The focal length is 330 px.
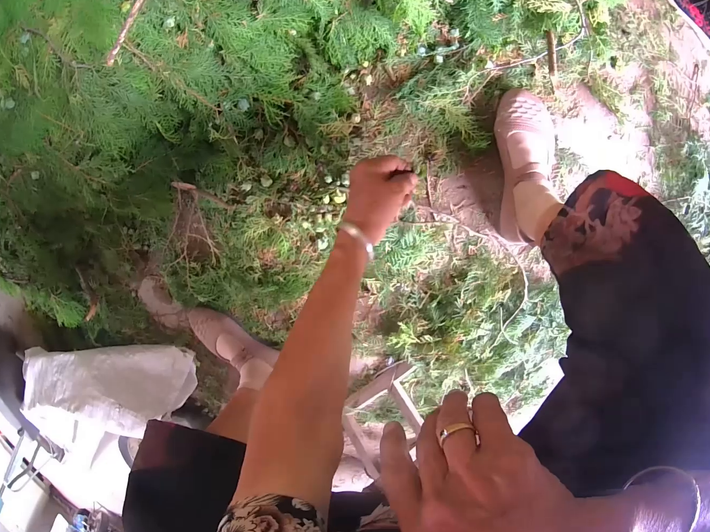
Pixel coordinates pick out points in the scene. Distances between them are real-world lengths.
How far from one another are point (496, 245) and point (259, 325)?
42.8 centimetres

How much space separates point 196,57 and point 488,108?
39.6 cm

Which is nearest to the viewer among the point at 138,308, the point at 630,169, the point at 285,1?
the point at 285,1

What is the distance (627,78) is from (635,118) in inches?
3.02

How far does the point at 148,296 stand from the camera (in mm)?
587

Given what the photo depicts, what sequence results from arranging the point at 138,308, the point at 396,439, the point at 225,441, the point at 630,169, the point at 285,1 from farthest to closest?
the point at 138,308
the point at 630,169
the point at 225,441
the point at 285,1
the point at 396,439

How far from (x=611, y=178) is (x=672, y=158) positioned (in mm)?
379

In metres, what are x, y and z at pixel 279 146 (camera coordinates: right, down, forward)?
(-0.110, -0.165, 0.437)

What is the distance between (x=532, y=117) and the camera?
1.229 ft

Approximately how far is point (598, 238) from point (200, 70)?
1.512 ft

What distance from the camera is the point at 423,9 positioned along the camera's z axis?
0.978ft

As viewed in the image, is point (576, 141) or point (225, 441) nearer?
point (225, 441)

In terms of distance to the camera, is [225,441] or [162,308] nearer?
[225,441]

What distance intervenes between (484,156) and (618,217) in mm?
251

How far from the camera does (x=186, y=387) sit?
60.8 centimetres

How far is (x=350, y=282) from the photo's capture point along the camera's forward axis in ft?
1.081

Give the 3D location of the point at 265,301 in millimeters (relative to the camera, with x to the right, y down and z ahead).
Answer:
(-152, 59, 545)

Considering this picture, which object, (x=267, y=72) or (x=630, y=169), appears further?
(x=630, y=169)

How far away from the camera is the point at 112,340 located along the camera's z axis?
637mm

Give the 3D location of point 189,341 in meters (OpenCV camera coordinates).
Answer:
(-0.349, 0.157, 0.618)

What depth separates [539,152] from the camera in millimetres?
382

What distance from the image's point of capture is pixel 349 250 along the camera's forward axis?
1.104ft

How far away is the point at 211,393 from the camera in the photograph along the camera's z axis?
673mm
